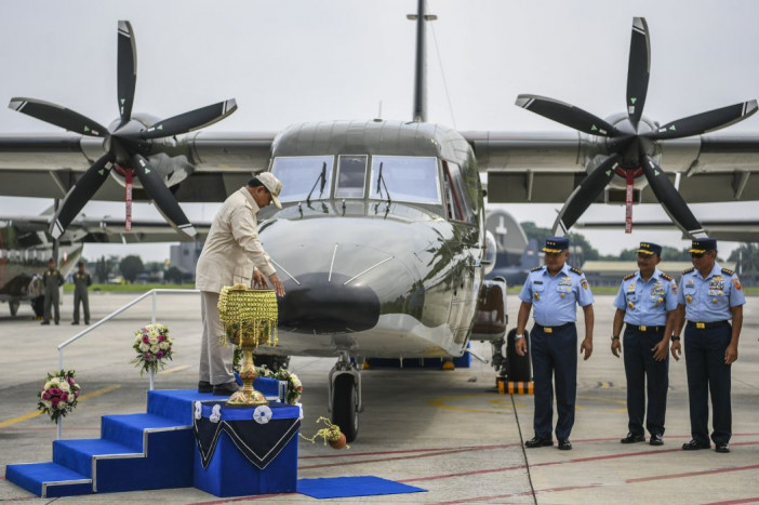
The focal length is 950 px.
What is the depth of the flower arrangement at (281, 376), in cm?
699.6
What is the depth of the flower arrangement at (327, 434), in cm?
703.5
